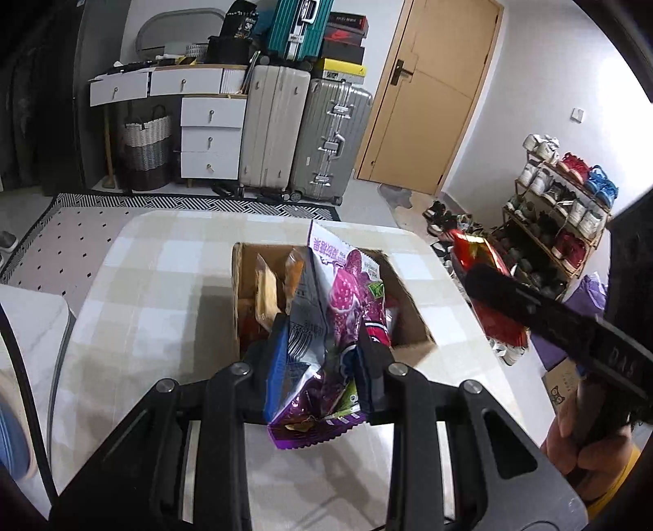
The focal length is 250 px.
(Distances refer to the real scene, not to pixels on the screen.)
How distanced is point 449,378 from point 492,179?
7.708ft

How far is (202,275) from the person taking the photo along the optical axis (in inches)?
14.02

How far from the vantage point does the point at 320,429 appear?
0.09 m

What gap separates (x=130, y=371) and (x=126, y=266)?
7.23 inches

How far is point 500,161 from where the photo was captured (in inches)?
70.06

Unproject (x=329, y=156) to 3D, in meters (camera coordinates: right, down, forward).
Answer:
(0.063, -0.631, 1.478)

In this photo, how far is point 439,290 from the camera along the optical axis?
47.0 centimetres

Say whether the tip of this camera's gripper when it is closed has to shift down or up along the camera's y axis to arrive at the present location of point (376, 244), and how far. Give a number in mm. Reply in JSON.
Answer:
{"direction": "up", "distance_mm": 65}

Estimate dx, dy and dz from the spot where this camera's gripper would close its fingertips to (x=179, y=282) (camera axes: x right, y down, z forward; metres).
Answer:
(-0.209, 0.003, 0.203)

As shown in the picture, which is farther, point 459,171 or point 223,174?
point 459,171

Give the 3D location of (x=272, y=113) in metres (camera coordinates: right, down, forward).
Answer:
(-0.267, -0.826, 1.253)

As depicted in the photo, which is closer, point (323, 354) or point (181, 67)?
point (323, 354)

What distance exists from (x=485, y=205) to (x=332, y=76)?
1.81 meters

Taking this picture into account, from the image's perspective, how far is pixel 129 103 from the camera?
41.34 inches

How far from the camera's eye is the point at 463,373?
321mm

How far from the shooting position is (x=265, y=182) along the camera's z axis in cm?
154.9

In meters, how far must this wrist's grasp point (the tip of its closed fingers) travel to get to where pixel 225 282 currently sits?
0.27

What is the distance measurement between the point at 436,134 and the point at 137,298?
2.56m

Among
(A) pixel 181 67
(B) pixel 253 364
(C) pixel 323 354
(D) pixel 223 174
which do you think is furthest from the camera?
(D) pixel 223 174

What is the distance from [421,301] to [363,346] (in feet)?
1.27

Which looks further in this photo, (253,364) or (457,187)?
(457,187)

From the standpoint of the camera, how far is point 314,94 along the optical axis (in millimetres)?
1197

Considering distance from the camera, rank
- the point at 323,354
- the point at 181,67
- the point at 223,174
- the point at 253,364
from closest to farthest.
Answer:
1. the point at 253,364
2. the point at 323,354
3. the point at 181,67
4. the point at 223,174

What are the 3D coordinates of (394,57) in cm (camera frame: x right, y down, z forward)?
(60.5, -161.0, 147.6)

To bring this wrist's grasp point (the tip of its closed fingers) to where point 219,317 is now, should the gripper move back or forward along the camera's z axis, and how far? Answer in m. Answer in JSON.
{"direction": "forward", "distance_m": 0.182}

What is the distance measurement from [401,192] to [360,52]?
1421 millimetres

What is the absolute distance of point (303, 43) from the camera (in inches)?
41.49
